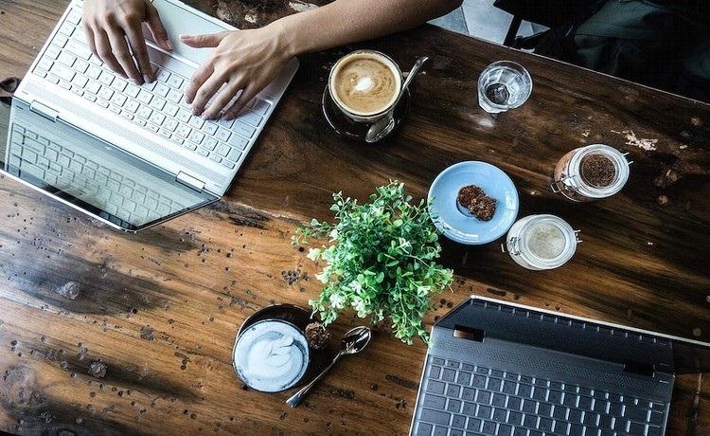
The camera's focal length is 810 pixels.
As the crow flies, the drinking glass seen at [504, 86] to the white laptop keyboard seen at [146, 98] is 0.462 meters.
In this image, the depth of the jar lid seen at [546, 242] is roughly 1.032 meters.
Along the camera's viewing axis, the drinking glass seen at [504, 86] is 1.064 meters out.
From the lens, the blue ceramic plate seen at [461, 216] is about 1.030 meters away.
